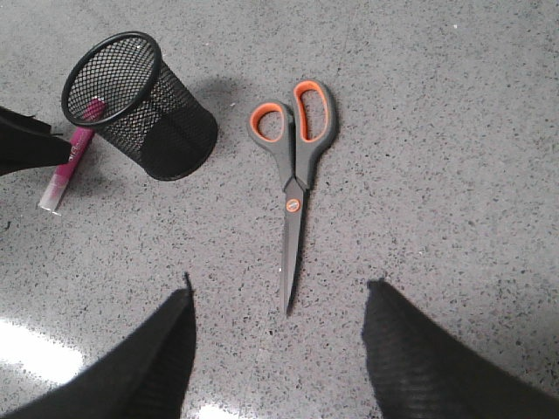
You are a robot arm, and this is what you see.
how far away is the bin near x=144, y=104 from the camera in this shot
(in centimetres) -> 31.2 centimetres from the camera.
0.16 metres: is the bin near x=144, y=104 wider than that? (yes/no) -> No.
